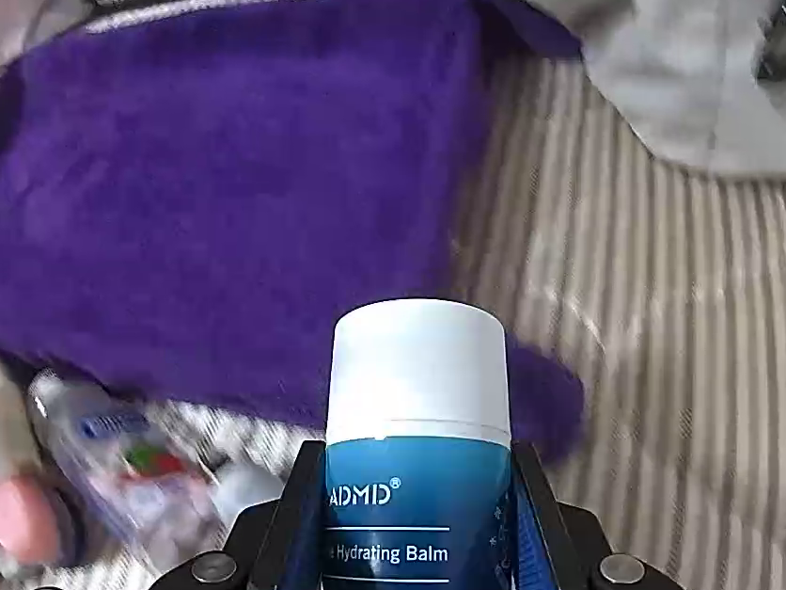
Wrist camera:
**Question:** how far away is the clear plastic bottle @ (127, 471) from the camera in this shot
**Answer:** 6.3in.

